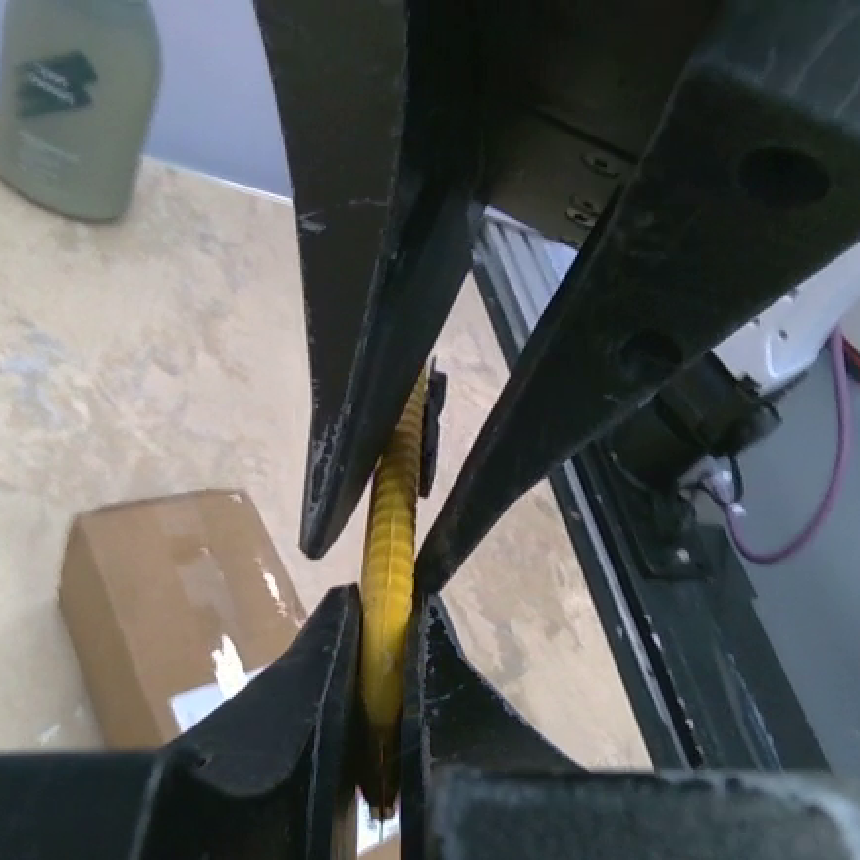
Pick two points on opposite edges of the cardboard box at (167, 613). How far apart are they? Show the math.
True span ≈ 9.2 cm
Opposite edges: (75, 646), (286, 572)
Span in pixels = √((286 − 75)² + (646 − 572)²) = 224 px
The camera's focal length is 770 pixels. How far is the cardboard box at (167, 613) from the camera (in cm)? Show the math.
Distance = focal length × true span / span in pixels = 770 × 9.2 / 224 = 31.6 cm
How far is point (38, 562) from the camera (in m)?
0.346
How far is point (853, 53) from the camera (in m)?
0.061
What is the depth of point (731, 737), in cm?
48.7
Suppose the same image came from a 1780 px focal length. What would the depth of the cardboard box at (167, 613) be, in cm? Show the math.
Distance = focal length × true span / span in pixels = 1780 × 9.2 / 224 = 73.1 cm
